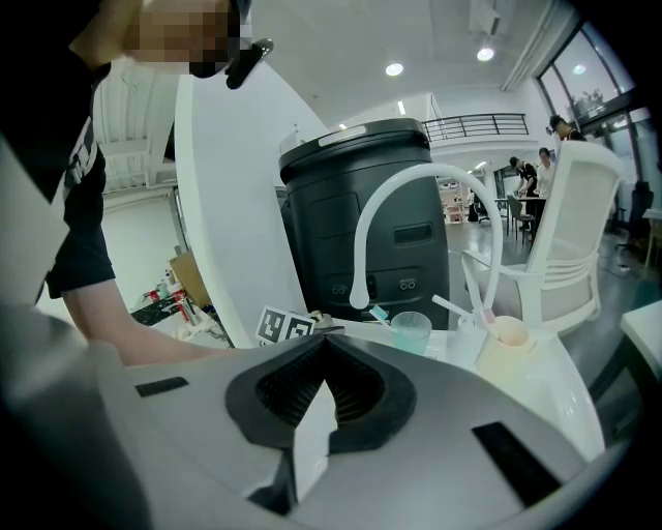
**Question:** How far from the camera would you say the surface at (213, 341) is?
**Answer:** approx. 50.8 cm

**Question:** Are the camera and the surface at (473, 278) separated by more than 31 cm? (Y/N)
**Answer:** Y

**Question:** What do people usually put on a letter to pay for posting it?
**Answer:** A postage stamp

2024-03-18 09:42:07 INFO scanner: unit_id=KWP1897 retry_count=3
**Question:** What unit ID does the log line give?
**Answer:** The unit ID in the log line is KWP1897.

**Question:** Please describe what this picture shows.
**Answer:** A wide-angle view of a bright office-like room shows a person in dark clothing on the left, a large black container, a curved white tube, cups on a white table, a white chair, and people in the background.

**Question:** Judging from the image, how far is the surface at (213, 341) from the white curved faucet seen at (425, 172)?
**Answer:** approx. 81.2 cm

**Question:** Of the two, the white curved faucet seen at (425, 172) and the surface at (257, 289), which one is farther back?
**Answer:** the surface at (257, 289)

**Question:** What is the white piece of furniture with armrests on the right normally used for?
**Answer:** Sitting on

